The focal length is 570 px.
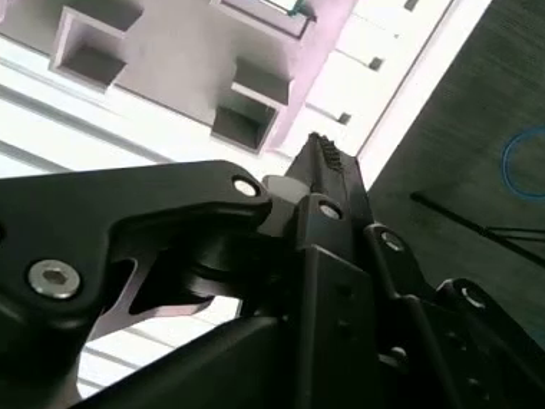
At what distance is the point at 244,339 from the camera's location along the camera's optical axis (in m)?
0.086

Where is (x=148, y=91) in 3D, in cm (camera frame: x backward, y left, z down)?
(-35.5, 7.7, -7.0)

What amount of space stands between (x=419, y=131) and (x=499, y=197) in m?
0.276

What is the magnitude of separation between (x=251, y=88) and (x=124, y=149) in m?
0.118

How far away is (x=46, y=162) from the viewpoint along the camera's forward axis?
393 mm

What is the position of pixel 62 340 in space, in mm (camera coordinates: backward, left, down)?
(-74, 27, 18)

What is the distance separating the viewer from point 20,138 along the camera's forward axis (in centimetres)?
38.4

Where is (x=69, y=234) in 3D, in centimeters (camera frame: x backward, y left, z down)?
(-8.5, 3.0, 0.4)

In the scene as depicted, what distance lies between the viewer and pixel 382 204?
4.559 ft

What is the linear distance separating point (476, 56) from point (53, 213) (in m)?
1.236

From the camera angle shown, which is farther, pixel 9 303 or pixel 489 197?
pixel 489 197

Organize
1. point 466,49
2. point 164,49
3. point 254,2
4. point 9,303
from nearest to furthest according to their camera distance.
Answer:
point 9,303 → point 254,2 → point 164,49 → point 466,49

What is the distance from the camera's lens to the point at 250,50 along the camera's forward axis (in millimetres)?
338

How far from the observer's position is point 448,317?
3.98 inches

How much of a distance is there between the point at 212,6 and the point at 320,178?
7.85 inches

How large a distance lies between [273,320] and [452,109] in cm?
125.0

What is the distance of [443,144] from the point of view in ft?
4.260

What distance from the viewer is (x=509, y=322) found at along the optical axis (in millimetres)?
121

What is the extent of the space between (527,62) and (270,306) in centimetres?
125.3

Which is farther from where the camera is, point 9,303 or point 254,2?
point 254,2

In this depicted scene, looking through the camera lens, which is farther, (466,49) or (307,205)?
(466,49)

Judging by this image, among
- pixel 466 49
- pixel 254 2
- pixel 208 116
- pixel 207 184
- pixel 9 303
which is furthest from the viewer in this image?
pixel 466 49

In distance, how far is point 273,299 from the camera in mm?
109
